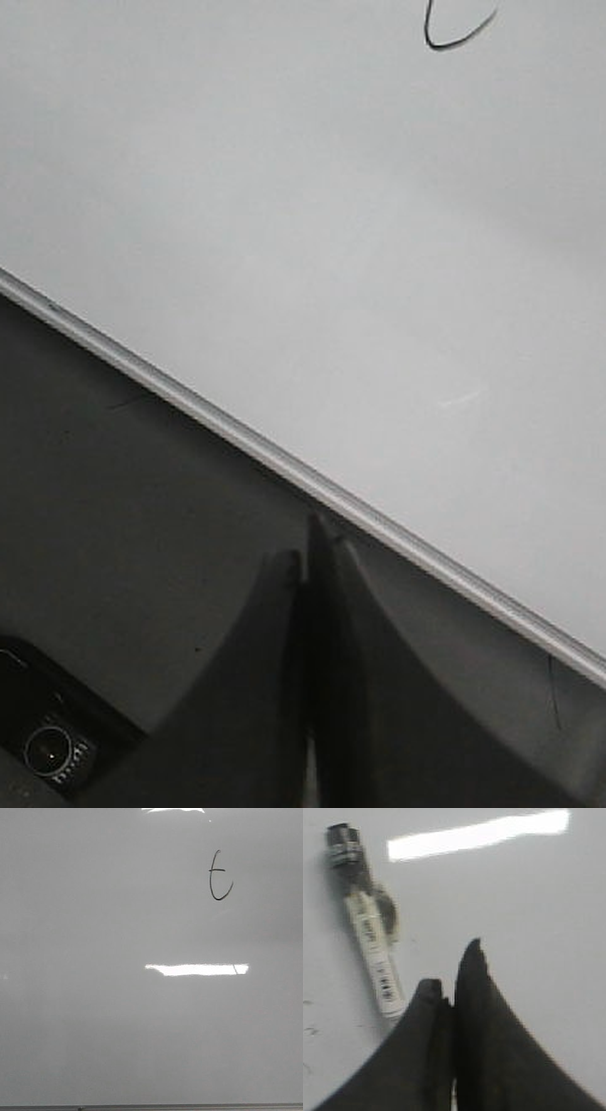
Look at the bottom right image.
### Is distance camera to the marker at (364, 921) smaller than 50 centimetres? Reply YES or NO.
YES

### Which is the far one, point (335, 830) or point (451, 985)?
point (451, 985)

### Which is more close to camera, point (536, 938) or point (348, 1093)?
point (348, 1093)

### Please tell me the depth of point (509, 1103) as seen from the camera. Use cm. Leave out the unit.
7.6

